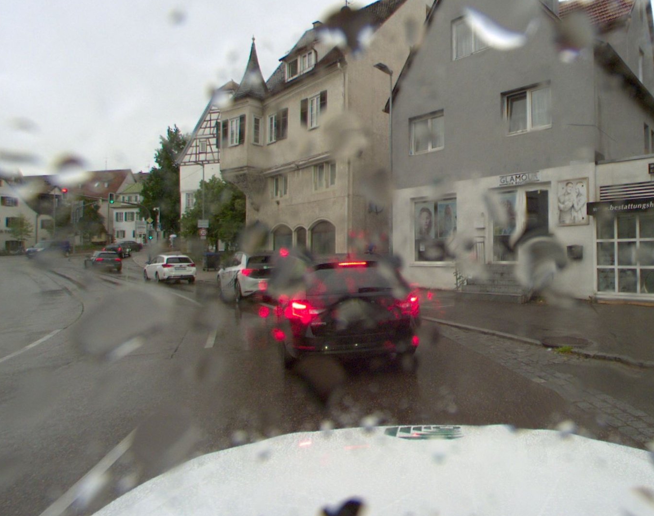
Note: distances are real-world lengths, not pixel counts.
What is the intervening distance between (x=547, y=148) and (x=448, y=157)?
3558mm

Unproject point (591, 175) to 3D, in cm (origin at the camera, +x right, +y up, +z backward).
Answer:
(708, 218, -1137)

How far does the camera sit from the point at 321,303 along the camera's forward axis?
222 inches

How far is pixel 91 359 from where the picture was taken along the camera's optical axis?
309 inches

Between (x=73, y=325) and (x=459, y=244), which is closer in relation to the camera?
(x=73, y=325)

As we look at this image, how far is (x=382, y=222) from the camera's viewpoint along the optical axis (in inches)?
819

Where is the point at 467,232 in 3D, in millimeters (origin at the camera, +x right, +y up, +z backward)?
(4620, 817, -14632)

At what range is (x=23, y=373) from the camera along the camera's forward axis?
712 cm

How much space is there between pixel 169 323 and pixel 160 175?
2761 inches

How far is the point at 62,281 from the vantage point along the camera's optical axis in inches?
1093

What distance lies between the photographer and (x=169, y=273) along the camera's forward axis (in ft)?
80.6

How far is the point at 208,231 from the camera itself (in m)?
39.7

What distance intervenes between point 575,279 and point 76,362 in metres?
11.1

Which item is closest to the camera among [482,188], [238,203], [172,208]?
[482,188]

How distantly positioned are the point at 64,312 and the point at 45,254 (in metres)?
42.9

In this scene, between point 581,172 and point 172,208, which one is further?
point 172,208

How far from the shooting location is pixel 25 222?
7677 cm

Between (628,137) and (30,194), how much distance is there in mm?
81793

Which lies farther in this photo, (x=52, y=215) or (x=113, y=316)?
(x=52, y=215)

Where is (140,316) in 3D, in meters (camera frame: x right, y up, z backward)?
(-4.36, -1.39, -12.55)

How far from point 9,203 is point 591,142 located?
81818mm

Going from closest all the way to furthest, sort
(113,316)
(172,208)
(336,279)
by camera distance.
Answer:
(336,279), (113,316), (172,208)

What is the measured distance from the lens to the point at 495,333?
7.63 meters
